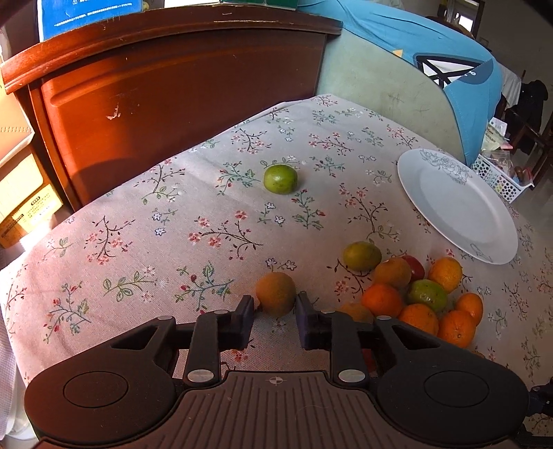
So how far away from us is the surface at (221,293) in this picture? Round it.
About 0.18 m.

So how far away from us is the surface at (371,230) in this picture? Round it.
About 0.23 m.

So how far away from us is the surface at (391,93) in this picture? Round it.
About 0.36 m.

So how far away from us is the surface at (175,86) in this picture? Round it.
About 0.22 m.

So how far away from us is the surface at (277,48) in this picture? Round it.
About 0.29 m.

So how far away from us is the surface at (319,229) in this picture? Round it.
About 0.23 m.

